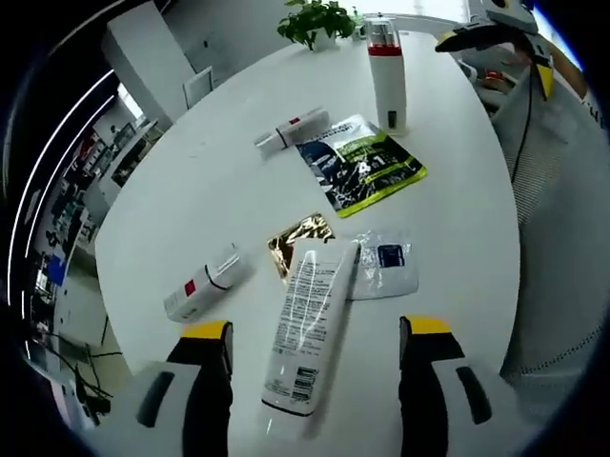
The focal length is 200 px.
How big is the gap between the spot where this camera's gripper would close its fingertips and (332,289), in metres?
0.034

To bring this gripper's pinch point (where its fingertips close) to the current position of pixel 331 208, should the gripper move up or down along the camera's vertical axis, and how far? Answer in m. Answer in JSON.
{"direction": "up", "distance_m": 0.070}

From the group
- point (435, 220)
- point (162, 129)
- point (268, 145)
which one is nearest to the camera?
point (435, 220)

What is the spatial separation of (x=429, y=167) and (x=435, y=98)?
21.6cm

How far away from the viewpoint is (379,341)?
136mm

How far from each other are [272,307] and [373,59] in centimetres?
28.1

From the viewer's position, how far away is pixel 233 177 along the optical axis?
0.294 m

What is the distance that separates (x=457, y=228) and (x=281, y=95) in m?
0.480

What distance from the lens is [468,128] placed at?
0.705 ft

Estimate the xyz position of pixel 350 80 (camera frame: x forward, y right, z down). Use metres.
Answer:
(0.383, 0.098, -0.354)

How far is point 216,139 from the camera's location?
39.9 cm

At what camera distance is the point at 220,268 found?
0.185 m

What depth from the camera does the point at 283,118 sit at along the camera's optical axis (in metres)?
0.349

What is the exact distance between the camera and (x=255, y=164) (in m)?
0.293

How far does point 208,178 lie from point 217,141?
130mm

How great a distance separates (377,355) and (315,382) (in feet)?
0.175

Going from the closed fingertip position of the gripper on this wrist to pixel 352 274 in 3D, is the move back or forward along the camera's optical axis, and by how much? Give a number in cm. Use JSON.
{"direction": "forward", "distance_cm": 4.5}

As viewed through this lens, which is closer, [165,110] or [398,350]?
[398,350]

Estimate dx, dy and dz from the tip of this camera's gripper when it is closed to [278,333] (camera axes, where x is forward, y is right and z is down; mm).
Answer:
(14, -21, 31)

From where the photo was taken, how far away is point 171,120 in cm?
186.9

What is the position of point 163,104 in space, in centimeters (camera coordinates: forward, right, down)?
(166.8, -183.6, -155.3)

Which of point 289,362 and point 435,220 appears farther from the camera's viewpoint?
point 435,220

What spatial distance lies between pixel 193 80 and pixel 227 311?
123.1 cm

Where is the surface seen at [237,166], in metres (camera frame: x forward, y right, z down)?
(0.307, -0.118, -0.101)

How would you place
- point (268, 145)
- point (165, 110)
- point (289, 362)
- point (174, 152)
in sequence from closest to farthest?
point (289, 362), point (268, 145), point (174, 152), point (165, 110)

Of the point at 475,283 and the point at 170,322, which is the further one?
the point at 170,322

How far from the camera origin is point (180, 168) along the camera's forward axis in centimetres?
39.4
